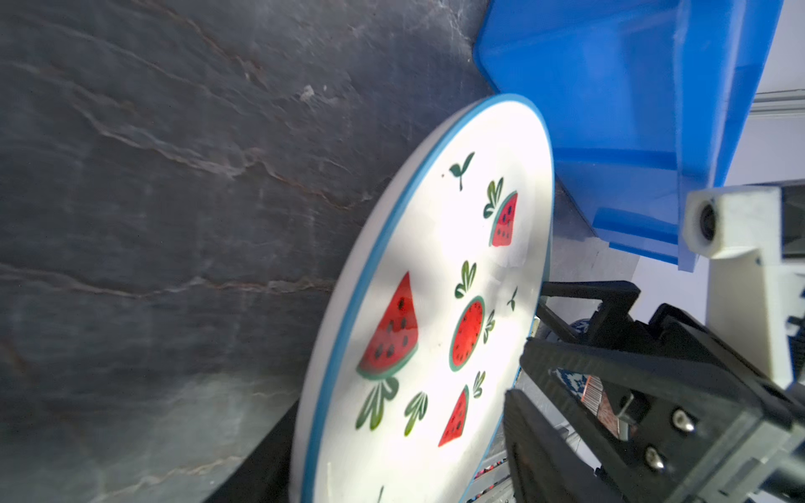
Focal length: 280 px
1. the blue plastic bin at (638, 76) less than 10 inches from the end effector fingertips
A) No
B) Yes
B
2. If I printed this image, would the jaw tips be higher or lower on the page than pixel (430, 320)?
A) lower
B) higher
A
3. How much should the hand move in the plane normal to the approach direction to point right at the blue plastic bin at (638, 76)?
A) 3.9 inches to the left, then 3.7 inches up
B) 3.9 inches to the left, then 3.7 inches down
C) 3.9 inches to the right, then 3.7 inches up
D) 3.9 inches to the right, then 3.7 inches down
C
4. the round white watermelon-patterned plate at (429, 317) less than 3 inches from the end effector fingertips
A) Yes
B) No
A
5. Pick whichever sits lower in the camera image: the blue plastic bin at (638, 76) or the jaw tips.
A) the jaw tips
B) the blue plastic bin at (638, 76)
A
